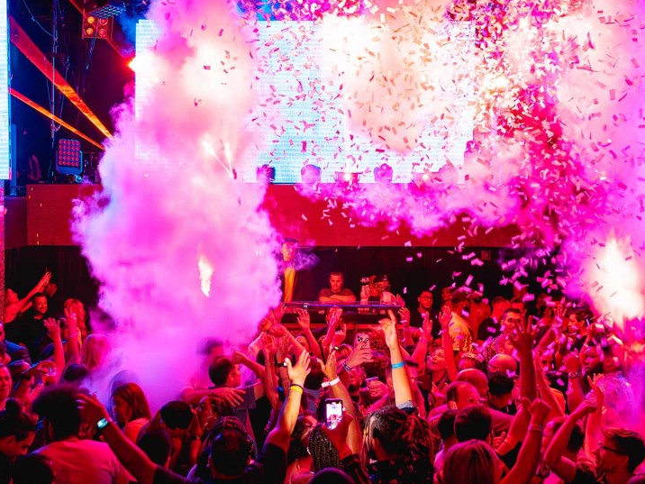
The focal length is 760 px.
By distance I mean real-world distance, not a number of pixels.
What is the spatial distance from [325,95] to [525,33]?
210 cm

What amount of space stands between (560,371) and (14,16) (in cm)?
807

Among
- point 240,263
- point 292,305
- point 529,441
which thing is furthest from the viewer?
point 240,263

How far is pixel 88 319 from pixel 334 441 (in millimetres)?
6388

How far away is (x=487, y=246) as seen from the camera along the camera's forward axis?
8.71 meters

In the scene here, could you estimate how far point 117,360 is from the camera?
20.7ft

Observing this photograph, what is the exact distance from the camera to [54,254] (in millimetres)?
9284

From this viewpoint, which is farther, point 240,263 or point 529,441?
point 240,263

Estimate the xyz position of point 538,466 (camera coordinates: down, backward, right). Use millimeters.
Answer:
(849, -2921, 817)

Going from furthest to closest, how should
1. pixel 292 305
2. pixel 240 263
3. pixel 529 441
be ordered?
pixel 240 263 > pixel 292 305 > pixel 529 441

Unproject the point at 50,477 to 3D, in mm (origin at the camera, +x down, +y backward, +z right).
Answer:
(764, -2509, -883)

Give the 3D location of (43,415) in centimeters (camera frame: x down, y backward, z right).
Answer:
(69, -307, -111)

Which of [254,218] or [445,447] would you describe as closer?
[445,447]

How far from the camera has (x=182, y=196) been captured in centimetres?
856

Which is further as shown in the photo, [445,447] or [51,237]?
[51,237]

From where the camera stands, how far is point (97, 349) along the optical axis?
505cm

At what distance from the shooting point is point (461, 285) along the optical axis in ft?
30.2

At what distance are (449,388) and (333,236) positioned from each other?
508cm

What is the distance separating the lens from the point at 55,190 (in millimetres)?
9123

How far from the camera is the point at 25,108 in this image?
1033cm

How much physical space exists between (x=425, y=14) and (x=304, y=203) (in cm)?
259

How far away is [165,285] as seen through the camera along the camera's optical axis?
8533mm

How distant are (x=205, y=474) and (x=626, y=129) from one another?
6832 millimetres
